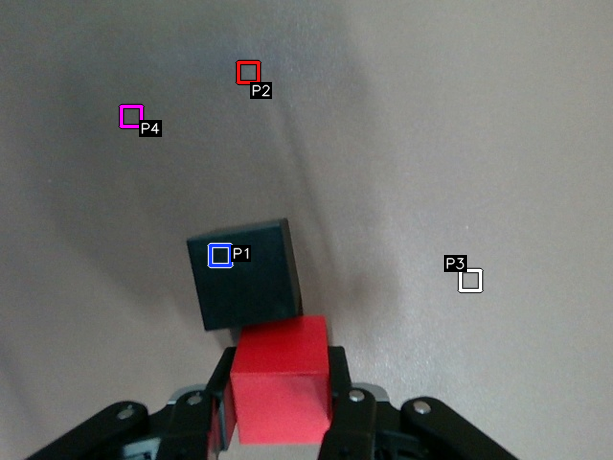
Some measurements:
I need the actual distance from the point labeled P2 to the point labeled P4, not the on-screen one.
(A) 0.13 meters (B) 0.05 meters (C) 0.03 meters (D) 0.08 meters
(B)
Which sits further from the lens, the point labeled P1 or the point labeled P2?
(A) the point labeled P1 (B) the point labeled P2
(B)
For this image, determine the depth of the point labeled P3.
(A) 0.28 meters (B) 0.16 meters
(B)
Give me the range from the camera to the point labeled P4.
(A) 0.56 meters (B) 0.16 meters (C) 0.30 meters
(B)
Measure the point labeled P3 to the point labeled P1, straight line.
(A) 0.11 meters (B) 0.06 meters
(A)
